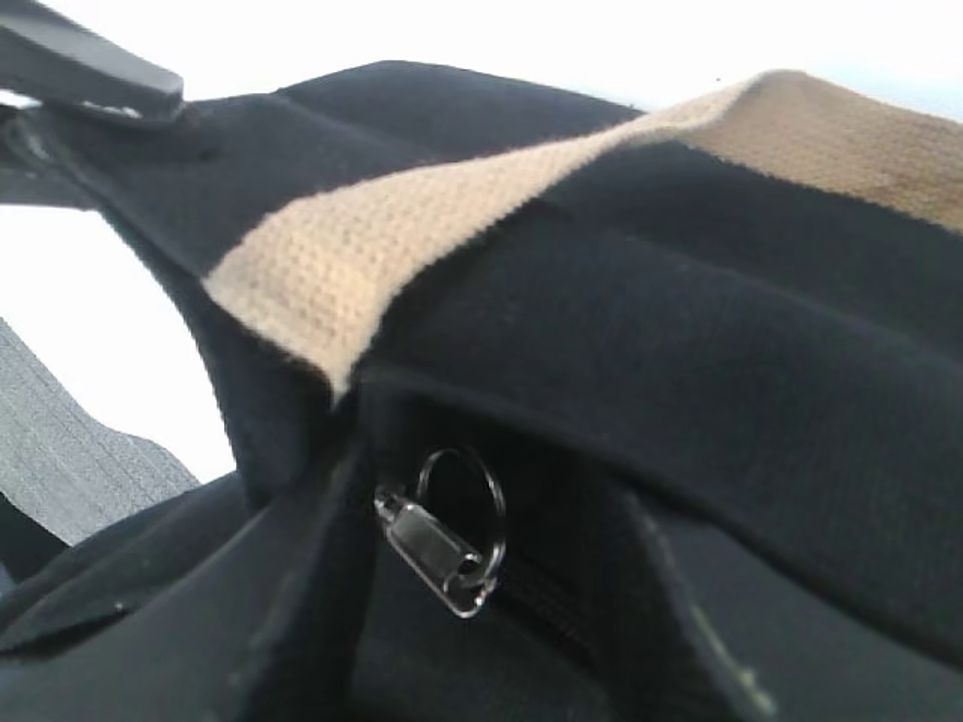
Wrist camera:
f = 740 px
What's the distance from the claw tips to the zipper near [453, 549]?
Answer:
0.5in
